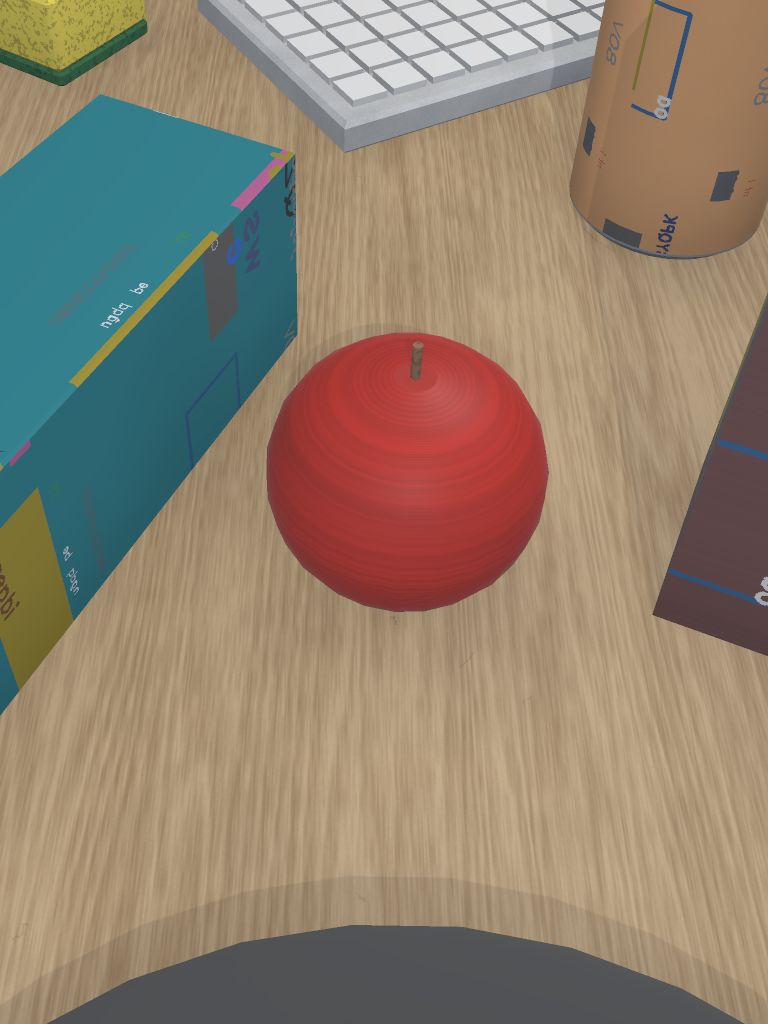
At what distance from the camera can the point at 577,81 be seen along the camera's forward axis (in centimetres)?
50.9

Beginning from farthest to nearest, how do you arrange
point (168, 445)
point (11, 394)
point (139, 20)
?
point (139, 20) → point (168, 445) → point (11, 394)

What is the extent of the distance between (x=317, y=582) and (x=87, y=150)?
14.1 cm

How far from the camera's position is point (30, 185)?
12.69 inches

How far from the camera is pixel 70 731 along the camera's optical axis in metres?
0.292

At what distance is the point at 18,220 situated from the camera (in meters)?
0.312

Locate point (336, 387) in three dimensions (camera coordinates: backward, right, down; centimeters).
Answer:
(-28.5, -1.2, -3.0)

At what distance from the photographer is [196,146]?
1.110 feet

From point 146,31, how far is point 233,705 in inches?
13.73

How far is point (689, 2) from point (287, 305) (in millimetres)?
155

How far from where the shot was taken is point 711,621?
12.42 inches

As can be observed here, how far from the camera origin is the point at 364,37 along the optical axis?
0.492 m

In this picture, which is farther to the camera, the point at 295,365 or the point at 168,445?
the point at 295,365

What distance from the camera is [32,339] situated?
0.282m

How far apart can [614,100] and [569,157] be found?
74 mm

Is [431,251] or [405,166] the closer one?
[431,251]

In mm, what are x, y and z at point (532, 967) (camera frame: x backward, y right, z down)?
(-244, 31, 95)

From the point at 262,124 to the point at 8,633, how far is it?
10.75 inches

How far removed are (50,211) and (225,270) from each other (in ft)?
0.161

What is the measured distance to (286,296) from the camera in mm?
372

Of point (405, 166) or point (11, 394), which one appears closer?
point (11, 394)

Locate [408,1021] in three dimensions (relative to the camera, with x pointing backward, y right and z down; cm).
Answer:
(-23.8, 0.5, 10.4)

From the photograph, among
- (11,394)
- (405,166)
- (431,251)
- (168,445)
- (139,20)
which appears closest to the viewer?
(11,394)
